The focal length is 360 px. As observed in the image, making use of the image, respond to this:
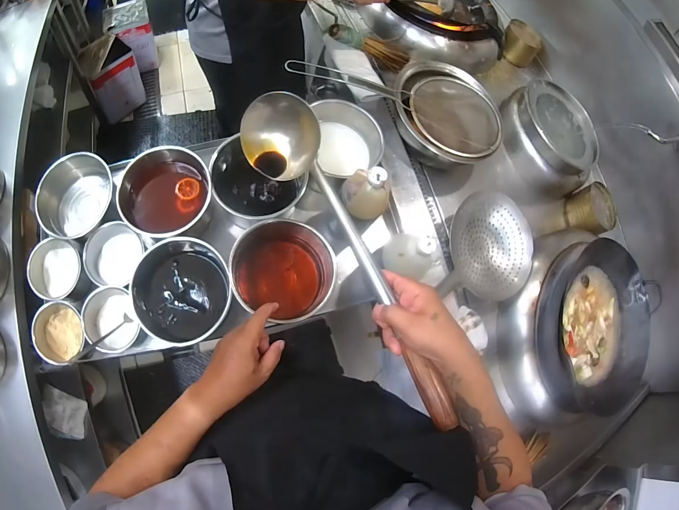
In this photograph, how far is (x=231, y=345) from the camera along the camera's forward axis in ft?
1.370

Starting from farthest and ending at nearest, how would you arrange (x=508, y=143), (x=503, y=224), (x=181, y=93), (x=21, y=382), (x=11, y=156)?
1. (x=181, y=93)
2. (x=508, y=143)
3. (x=503, y=224)
4. (x=11, y=156)
5. (x=21, y=382)

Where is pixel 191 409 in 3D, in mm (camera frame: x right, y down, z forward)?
(-170, 188, 370)

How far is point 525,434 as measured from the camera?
0.813 metres

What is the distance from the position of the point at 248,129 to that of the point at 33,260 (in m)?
0.492

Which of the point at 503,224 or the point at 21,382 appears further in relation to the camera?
the point at 503,224

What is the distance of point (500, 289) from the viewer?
0.801 meters

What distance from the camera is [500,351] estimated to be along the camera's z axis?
0.826m

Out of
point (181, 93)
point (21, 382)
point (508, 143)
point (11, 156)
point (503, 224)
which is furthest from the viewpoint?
point (181, 93)

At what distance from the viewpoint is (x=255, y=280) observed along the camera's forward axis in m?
0.654

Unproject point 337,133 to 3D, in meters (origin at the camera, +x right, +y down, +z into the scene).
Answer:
(0.001, -0.239, 0.678)

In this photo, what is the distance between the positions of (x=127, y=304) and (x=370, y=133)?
0.592 meters

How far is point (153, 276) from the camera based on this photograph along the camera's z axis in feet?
1.876

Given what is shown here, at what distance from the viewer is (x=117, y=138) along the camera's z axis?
4.672 feet

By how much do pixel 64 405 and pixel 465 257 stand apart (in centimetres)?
111.7

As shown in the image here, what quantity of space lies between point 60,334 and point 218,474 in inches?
20.54

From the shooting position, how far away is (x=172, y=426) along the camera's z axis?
35.3 centimetres

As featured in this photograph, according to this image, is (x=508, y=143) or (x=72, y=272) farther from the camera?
(x=508, y=143)

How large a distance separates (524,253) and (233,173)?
723 millimetres

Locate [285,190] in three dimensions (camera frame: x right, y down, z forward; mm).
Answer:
(-108, -131, 703)

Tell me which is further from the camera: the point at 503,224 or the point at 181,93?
the point at 181,93

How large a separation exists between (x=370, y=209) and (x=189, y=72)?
4.992ft

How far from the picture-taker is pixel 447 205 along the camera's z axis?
883 mm
